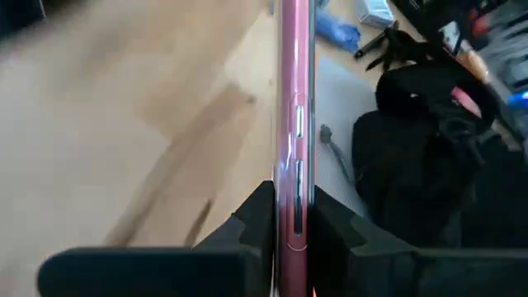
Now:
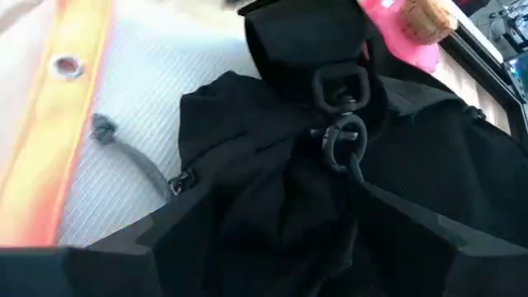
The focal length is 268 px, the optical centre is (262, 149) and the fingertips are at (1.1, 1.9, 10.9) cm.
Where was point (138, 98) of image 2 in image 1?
[331, 119]
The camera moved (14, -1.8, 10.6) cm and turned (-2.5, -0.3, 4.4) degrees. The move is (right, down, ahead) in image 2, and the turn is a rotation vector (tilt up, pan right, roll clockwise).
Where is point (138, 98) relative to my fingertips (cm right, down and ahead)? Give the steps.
In image 1: (331, 119)
Lens distortion: small
Corrected for the turn = (331, 119) rotated by (2.5, 0.3, -4.4) degrees = (330, 102)
Disparity in x = 330 - 138 = 192 px
Pixels from centre = 330 - 262 = 68 px
Depth = (focal length * move right - pixels from centre * move ahead) / disparity = (268 * 14 - 68 * 10.6) / 192 = (3752 - 720.8) / 192 = 3031.2 / 192 = 15.8 cm
Right of the camera = (x - centre x) * depth / focal length = (138 - 262) * 15.8 / 268 = -7.3 cm
Down from the camera = (y - centre y) * depth / focal length = (98 - 149) * 15.8 / 268 = -3.0 cm
Offset = (right, down, depth) - fingertips = (-7.3, -3.0, 15.8) - (1.1, 1.9, 10.9) = (-8.4, -4.9, 4.9) cm
Between the fingers? no
